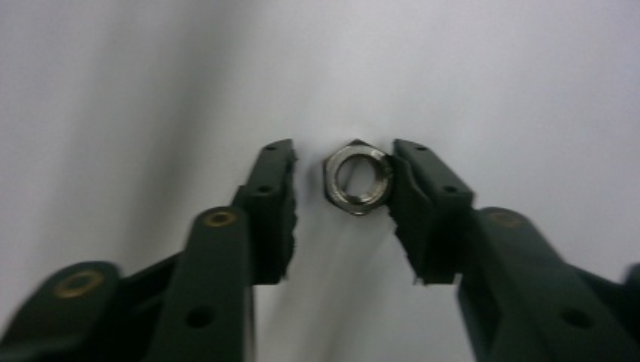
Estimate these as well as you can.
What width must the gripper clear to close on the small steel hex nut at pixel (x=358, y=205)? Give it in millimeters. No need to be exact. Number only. 21
